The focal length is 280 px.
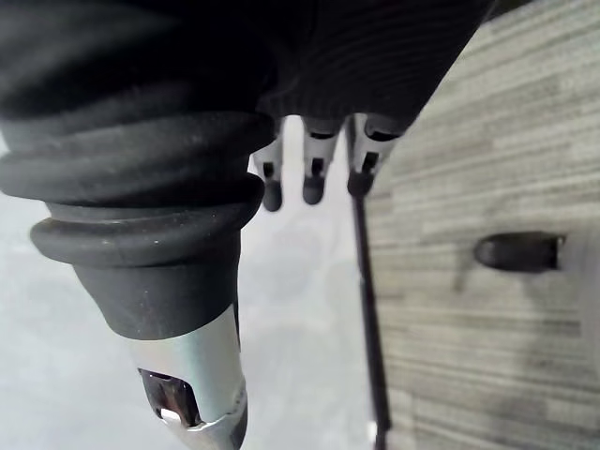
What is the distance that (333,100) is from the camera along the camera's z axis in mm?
83

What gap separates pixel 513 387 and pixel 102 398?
1.949 ft

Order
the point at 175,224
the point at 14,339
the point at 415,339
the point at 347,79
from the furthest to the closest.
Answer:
the point at 415,339 → the point at 14,339 → the point at 347,79 → the point at 175,224

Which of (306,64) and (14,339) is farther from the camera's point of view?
(14,339)

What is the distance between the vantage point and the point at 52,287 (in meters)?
0.237

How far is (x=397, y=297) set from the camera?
1.945 feet

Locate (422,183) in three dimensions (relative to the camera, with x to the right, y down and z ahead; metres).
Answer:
(0.257, -0.100, 0.560)

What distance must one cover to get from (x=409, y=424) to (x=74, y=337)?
626mm

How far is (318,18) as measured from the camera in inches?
2.08

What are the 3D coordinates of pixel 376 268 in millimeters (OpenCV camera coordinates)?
(186, 78, 627)

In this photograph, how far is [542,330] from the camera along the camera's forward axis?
44.0 centimetres

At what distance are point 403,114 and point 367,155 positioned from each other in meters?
0.037

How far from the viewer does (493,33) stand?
48.3cm

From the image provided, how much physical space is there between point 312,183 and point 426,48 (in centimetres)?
11.4

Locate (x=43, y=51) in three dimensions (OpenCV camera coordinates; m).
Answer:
(-0.031, -0.023, 0.034)

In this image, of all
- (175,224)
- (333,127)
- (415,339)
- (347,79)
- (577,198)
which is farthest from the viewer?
(415,339)

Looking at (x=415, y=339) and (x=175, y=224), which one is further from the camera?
(x=415, y=339)

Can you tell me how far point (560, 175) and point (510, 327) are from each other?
0.255 m

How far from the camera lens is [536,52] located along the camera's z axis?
445 mm

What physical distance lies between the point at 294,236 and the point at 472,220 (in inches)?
12.66

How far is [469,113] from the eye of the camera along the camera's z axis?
507 mm

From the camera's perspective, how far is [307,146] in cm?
14.3

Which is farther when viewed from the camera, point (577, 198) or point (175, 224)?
point (577, 198)
